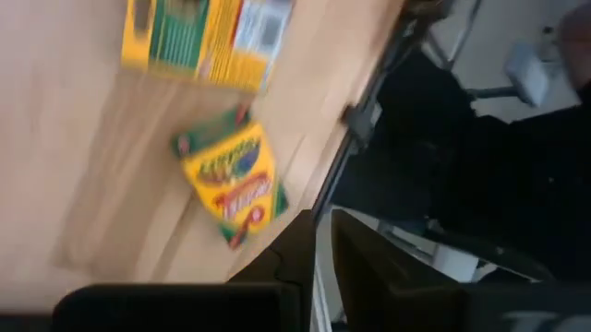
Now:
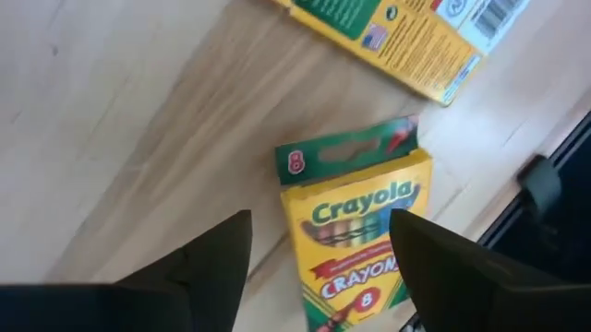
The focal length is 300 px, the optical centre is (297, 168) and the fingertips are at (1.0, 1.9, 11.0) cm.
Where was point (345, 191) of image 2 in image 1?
[215, 152]
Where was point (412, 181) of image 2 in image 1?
[254, 137]
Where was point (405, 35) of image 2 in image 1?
[221, 65]
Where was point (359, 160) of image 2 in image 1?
[219, 135]
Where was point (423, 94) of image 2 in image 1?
[247, 92]
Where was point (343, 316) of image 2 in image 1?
[245, 229]
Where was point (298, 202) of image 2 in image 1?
[189, 164]
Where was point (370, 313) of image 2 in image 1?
[263, 223]
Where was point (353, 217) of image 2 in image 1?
[225, 166]
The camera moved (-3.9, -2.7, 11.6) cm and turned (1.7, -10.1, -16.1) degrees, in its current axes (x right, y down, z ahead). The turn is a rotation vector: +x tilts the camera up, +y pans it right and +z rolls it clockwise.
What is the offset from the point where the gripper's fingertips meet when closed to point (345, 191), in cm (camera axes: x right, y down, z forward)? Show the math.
Same point in image 1: (215, 152)
Lens distortion: small
Without the rotation = (215, 152) rotated by (-1.7, 10.1, 16.1) degrees = (275, 147)
Shift in x = 275 − 345 = -70 px
Pixels from centre = 275 − 297 = -22 px
Depth = (focal length × move right − pixels from centre × move ahead) ÷ shift = (300 × (-3.9) − (-22) × 11.6) ÷ (-70) = (-1170 − (-255.2)) ÷ (-70) = -914.8 ÷ (-70) = 13.1 cm
Right of the camera = (x − centre x) × depth ÷ focal length = (345 − 297) × 13.1 ÷ 300 = 2.1 cm
Down from the camera = (y − centre y) × depth ÷ focal length = (191 − 168) × 13.1 ÷ 300 = 1.0 cm
From the fingertips = (right, down, depth) − fingertips = (2.1, 1.0, 13.1) − (1.0, 1.9, 11.0) = (1.1, -0.9, 2.1) cm
Would the fingertips close on that exact spot? no
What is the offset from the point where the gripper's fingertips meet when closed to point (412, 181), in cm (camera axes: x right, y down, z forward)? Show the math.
Same point in image 1: (254, 137)
Lens distortion: small
Without the rotation = (254, 137) rotated by (-1.7, 10.1, 16.1) degrees = (315, 143)
Shift in x = 315 − 412 = -97 px
Pixels from centre = 315 − 297 = 18 px
Depth = (focal length × move right − pixels from centre × move ahead) ÷ shift = (300 × (-3.9) − 18 × 11.6) ÷ (-97) = (-1170 − 208.8) ÷ (-97) = -1378.8 ÷ (-97) = 14.2 cm
Right of the camera = (x − centre x) × depth ÷ focal length = (412 − 297) × 14.2 ÷ 300 = 5.4 cm
Down from the camera = (y − centre y) × depth ÷ focal length = (181 − 168) × 14.2 ÷ 300 = 0.6 cm
From the fingertips = (right, down, depth) − fingertips = (5.4, 0.6, 14.2) − (1.0, 1.9, 11.0) = (4.4, -1.3, 3.2) cm
Would the fingertips close on that exact spot? no
